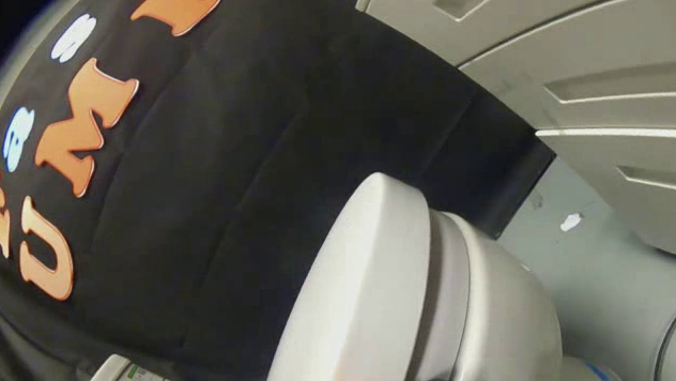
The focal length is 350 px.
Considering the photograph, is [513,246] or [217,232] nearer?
[513,246]

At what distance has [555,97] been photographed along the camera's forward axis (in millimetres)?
258

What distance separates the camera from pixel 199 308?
97.4 centimetres

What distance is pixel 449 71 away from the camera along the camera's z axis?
2.962ft

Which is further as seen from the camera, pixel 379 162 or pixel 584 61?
pixel 379 162

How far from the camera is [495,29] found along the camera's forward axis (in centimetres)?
22.4

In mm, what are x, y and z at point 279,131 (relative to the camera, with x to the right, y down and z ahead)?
(-161, -181, 915)

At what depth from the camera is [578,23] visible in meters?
0.153

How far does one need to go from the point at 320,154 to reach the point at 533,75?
2.317 feet

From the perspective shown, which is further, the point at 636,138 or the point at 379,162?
the point at 379,162

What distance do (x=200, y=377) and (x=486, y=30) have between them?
4.383ft

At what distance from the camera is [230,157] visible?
0.918 m

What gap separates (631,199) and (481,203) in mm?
658

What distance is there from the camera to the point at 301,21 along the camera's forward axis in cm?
87.7

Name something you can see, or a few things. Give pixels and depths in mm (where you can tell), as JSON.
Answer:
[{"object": "pale floor", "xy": [608, 278], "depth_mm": 474}, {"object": "grey cabinet", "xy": [673, 75], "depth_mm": 122}, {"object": "white toilet-shaped fixture", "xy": [426, 309]}]

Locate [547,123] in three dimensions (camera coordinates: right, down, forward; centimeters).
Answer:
(21.0, -9.2, 31.9)

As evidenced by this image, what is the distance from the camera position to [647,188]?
24.9 centimetres

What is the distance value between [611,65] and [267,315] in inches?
41.03
